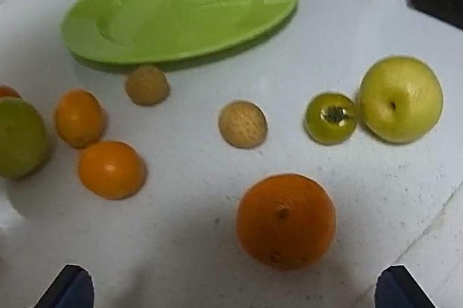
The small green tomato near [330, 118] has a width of 1.2 inches.
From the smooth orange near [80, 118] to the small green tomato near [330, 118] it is 5.8 inches.
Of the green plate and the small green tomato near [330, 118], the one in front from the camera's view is the small green tomato.
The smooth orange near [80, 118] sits 9.0 inches from the camera.
